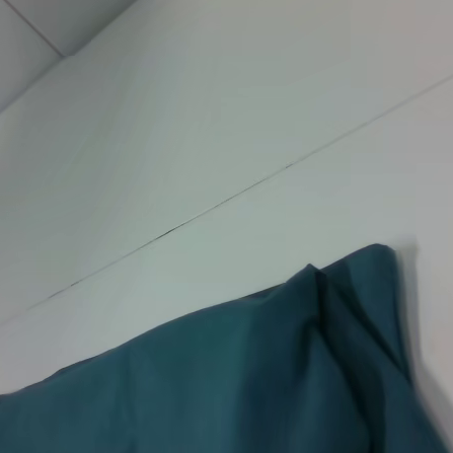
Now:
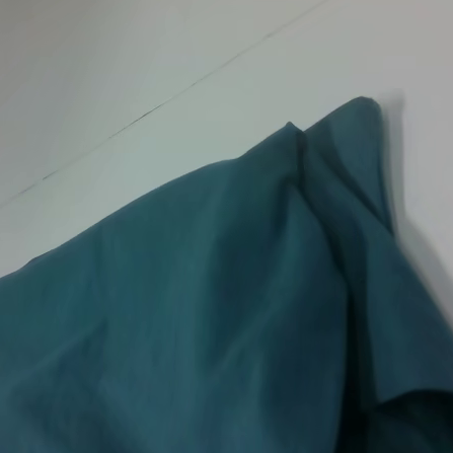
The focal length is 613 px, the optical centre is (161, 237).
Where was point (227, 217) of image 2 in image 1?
[253, 357]
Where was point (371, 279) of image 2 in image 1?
[392, 430]
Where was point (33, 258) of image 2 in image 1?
[61, 369]
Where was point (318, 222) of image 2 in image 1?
[340, 367]
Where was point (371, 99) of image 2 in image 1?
[386, 246]
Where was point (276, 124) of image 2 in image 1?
[296, 256]
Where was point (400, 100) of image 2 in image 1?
[414, 246]
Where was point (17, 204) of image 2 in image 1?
[46, 310]
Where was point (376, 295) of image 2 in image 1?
[397, 447]
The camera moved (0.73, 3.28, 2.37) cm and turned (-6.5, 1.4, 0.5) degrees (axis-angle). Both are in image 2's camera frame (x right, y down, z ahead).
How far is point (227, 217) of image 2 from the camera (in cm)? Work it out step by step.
Match in image 1: (253, 357)
Lens distortion: small
Without the rotation = (253, 357) rotated by (6.5, -1.4, -0.5) degrees = (237, 285)
Shift in y = 285 - 217 = 68 px
Pixels from centre = 285 - 237 = 48 px
Depth = (focal length * move down - pixels from centre * move ahead) / shift = (613 * 3.28 - 48 * 2.37) / 68 = (2010.64 - 113.76) / 68 = 1896.88 / 68 = 27.9 cm
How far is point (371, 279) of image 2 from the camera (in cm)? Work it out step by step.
Match in image 1: (392, 430)
Lens distortion: small
Without the rotation = (392, 430) rotated by (6.5, -1.4, -0.5) degrees = (370, 353)
Shift in y = 353 - 279 = 74 px
Pixels from centre = 353 - 237 = 116 px
Depth = (focal length * move down - pixels from centre * move ahead) / shift = (613 * 3.28 - 116 * 2.37) / 74 = (2010.64 - 274.92) / 74 = 1735.72 / 74 = 23.5 cm
